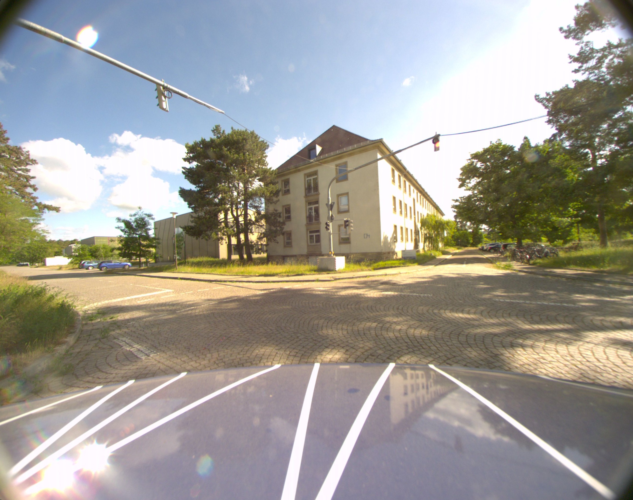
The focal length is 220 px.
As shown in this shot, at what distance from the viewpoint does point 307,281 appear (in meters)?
12.6

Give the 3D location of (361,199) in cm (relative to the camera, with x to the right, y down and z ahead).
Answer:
(461, -567, 2364)

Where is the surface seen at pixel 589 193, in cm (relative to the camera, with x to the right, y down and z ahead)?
(1193, -259, 976)

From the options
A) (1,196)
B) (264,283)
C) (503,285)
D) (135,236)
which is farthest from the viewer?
(135,236)

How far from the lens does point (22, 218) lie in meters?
21.1

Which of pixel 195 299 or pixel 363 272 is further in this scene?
pixel 363 272

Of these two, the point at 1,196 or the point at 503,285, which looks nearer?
the point at 503,285

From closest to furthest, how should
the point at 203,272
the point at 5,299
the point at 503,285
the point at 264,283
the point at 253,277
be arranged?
the point at 5,299, the point at 503,285, the point at 264,283, the point at 253,277, the point at 203,272

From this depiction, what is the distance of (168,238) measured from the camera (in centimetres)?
5019

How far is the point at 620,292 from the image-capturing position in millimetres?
6876

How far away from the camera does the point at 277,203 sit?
25358mm

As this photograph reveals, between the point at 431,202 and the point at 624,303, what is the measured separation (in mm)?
50894

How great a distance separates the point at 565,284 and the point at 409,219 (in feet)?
82.7

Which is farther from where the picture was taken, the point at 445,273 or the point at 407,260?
the point at 407,260

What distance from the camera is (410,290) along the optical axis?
8.41 metres

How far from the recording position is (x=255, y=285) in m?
12.6

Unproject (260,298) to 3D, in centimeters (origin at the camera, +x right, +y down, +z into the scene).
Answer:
(-209, 166, 811)

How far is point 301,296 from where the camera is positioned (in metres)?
8.13

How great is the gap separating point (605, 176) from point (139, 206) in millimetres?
39667

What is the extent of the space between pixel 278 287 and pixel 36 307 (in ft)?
24.3

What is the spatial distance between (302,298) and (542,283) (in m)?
9.36

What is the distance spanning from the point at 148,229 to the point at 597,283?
38.0 meters

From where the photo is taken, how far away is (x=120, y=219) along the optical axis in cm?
2627
